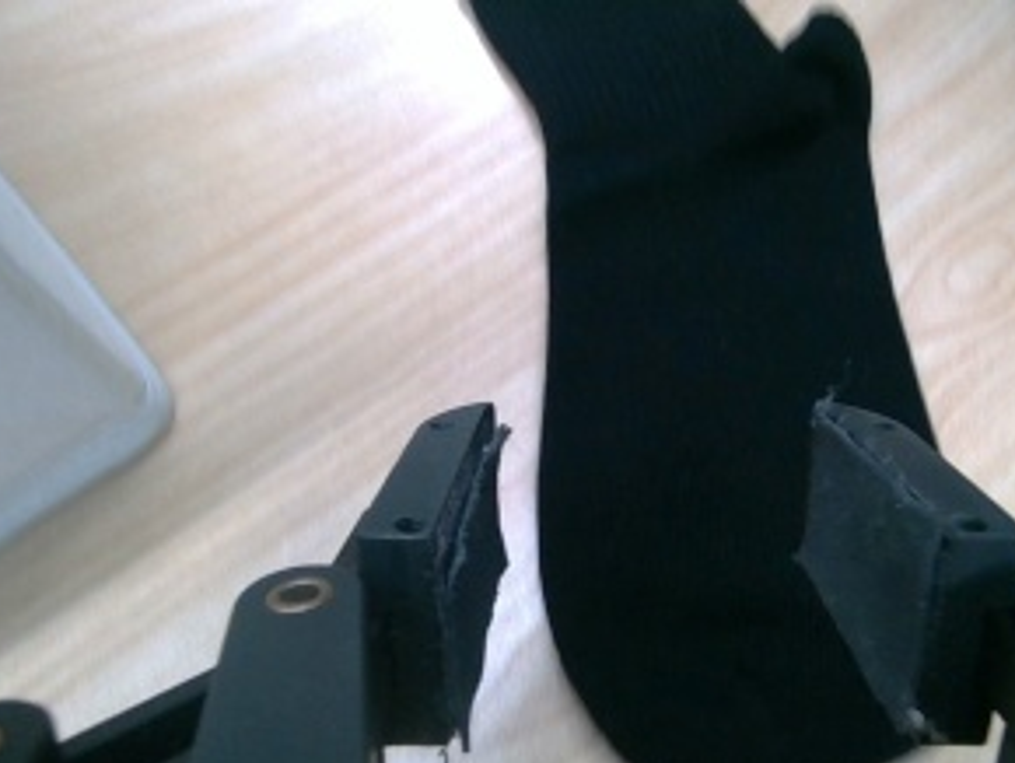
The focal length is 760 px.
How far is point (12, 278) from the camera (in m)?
0.123
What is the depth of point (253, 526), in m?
0.157
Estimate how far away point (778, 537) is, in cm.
15.3
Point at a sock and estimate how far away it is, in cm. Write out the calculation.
Location: (719, 288)
Edge pixels: (549, 402), (907, 360)
Size in the image = sqrt((907 - 549)^2 + (402 - 360)^2) = 360 px
Real size ≈ 8.1 cm
Depth = focal length * real size / size in the image = 760 * 8.1 / 360 = 17.1 cm
